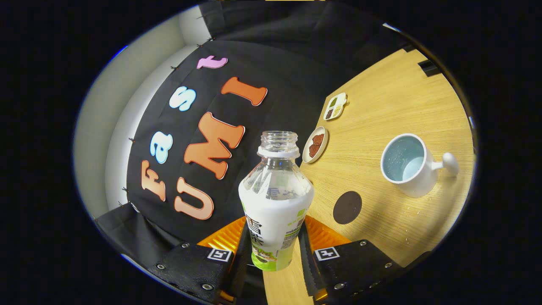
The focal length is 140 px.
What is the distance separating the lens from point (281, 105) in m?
0.82

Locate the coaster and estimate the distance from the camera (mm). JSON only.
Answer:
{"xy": [347, 207], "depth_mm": 332}

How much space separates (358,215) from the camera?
28.3cm

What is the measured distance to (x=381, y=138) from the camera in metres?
0.32

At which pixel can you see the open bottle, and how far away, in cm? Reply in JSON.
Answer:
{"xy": [275, 199], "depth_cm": 8.6}

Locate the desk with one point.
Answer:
(393,97)

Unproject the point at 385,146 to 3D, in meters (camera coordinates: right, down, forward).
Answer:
(0.309, -0.038, 0.297)

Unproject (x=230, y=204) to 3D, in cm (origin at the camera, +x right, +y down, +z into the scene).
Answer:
(-27.0, 32.2, 77.1)

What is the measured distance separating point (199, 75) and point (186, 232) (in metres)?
1.39

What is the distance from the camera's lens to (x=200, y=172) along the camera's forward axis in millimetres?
751

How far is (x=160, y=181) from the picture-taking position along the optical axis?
724 millimetres

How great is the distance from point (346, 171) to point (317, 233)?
38.4 centimetres

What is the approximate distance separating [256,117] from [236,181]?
448mm

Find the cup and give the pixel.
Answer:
(407, 164)

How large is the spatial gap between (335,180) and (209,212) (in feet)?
2.52

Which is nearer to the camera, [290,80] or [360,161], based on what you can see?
[360,161]

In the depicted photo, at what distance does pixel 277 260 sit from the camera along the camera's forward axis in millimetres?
121

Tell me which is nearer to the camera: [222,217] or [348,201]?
[348,201]

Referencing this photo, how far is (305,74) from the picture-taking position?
33.06 inches

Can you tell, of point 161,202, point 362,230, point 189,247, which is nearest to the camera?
point 189,247

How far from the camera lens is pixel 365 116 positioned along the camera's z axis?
0.43m
